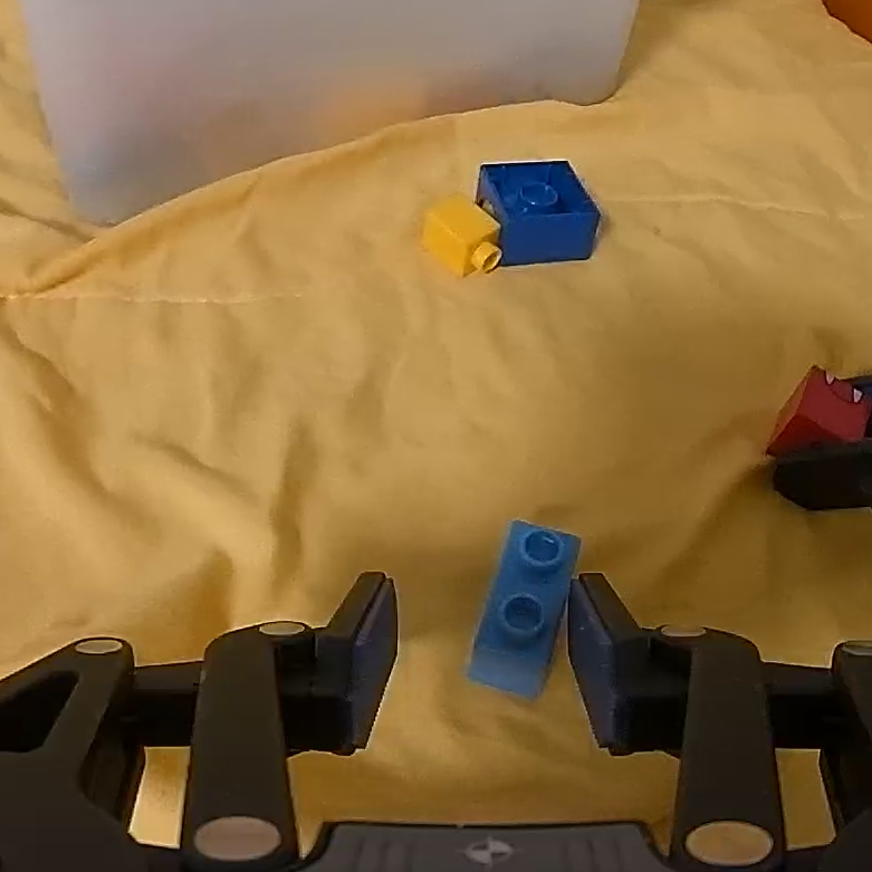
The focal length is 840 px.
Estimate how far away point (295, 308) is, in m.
0.23
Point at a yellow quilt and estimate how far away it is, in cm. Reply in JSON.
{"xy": [36, 394], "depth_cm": 19.4}
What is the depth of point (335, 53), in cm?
25.2
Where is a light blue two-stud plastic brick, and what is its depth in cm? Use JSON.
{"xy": [521, 609], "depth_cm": 15.2}
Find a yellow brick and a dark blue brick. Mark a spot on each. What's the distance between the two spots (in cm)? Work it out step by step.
Yellow brick: pixel (462, 238), depth ≈ 23.6 cm
Dark blue brick: pixel (540, 212), depth ≈ 24.8 cm
Offset in the image plane ≈ 2.6 cm
Depth offset = 24.8 - 23.6 = 1.2 cm
Straight-line distance = √(offset in the image plane² + depth offset²) = √(2.6² + 1.2²) = 2.9 cm
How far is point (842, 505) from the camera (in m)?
0.18
